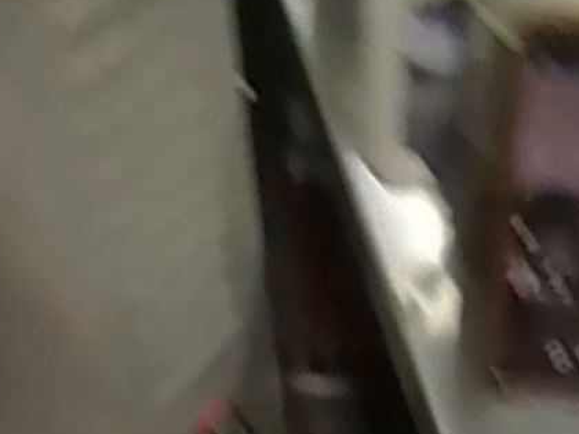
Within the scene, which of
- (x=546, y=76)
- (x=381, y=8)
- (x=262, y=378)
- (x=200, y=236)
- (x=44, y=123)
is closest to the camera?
(x=546, y=76)

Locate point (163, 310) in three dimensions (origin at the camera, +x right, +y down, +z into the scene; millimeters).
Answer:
(-73, 54, 620)

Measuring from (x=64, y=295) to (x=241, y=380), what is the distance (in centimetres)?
21.3

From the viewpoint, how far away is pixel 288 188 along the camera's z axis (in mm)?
1128

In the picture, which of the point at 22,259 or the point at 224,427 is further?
the point at 224,427

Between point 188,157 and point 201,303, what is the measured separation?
0.108m

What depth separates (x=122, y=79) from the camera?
513 millimetres

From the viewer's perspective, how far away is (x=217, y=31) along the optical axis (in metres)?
0.547

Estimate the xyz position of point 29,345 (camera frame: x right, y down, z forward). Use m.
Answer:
(-0.139, 0.069, 0.578)

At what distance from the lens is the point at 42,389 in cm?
60.2

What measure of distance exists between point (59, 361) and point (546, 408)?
277mm

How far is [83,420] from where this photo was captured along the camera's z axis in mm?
632

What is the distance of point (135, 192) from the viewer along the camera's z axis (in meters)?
0.560

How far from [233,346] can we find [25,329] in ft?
0.552

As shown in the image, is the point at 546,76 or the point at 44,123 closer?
the point at 546,76

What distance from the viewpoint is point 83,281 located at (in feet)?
1.865

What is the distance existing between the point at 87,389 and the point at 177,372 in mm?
61

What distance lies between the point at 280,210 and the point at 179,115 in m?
0.596

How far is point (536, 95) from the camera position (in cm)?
37.7

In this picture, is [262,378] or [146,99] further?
[262,378]

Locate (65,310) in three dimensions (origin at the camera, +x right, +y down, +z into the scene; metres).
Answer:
(-0.119, 0.050, 0.575)

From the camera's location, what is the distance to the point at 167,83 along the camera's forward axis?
0.536 meters

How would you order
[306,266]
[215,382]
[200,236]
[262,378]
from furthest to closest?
[306,266], [262,378], [215,382], [200,236]
